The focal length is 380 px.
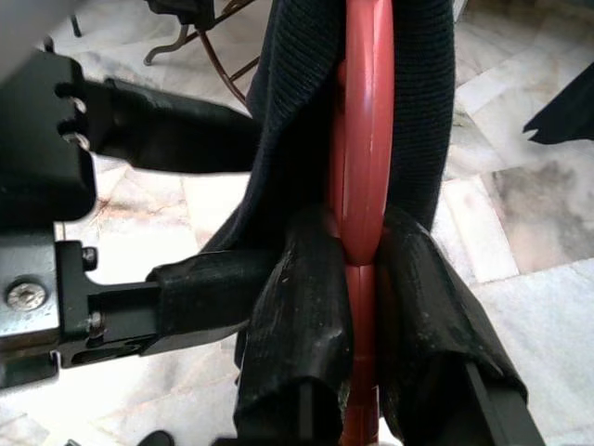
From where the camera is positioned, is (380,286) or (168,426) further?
(168,426)

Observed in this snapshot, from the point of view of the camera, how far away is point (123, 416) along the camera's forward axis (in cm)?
74.8

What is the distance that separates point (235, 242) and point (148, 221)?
0.964m

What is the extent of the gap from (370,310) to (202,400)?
806mm

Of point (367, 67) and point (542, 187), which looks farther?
point (542, 187)

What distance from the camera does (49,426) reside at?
0.738 meters

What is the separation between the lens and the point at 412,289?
2.42 inches

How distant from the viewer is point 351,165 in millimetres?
70

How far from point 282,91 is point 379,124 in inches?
0.98

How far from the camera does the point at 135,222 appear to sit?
99.2 cm

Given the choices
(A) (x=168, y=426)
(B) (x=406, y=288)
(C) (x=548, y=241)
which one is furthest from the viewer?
(C) (x=548, y=241)

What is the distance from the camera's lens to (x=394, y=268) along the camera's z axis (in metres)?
0.066

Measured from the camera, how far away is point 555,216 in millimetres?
1024

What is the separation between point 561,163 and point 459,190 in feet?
1.191

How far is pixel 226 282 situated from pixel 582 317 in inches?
41.85

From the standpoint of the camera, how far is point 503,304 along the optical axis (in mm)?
886

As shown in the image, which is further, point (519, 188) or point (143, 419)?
point (519, 188)

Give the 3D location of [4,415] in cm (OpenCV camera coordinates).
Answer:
(-58.3, 38.9, 74.4)

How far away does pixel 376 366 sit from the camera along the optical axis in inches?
2.70

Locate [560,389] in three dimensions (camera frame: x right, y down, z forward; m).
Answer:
(0.560, 0.361, 0.791)

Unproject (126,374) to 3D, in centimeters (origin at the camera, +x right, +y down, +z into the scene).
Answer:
(-36.1, 32.8, 78.8)

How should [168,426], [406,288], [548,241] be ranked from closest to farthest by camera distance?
[406,288]
[168,426]
[548,241]

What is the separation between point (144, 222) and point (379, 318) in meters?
1.015
